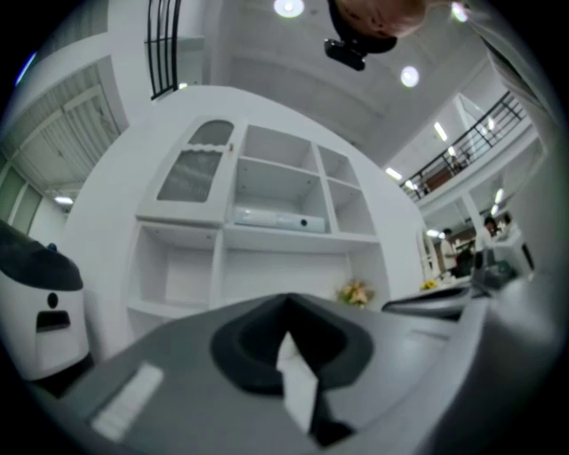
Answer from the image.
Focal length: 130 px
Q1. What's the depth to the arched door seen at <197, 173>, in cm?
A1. 40.3

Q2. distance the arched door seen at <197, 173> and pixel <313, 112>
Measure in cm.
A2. 542.8

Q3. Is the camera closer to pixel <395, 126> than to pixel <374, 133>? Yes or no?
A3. Yes.

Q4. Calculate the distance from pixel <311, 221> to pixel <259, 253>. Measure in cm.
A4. 29.6

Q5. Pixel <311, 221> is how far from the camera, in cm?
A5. 47.4

